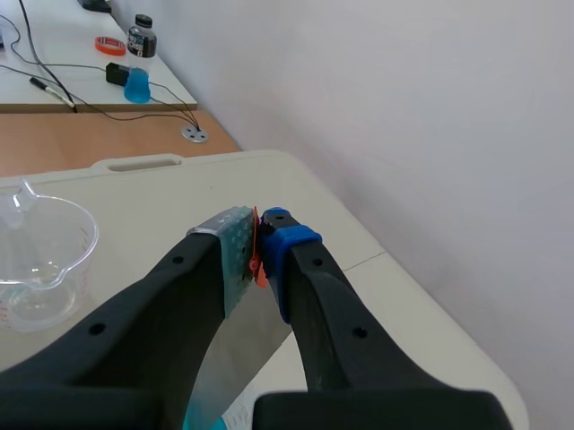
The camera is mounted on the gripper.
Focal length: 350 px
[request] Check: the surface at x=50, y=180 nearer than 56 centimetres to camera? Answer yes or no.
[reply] yes
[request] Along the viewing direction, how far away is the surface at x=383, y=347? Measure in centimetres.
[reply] approximately 6 centimetres
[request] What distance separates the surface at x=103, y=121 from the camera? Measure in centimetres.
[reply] approximately 87 centimetres
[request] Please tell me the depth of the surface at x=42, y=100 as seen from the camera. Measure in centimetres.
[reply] approximately 83 centimetres
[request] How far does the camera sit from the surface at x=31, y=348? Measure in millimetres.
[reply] approximately 282 millimetres
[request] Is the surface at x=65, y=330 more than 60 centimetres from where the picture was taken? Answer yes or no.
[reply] no
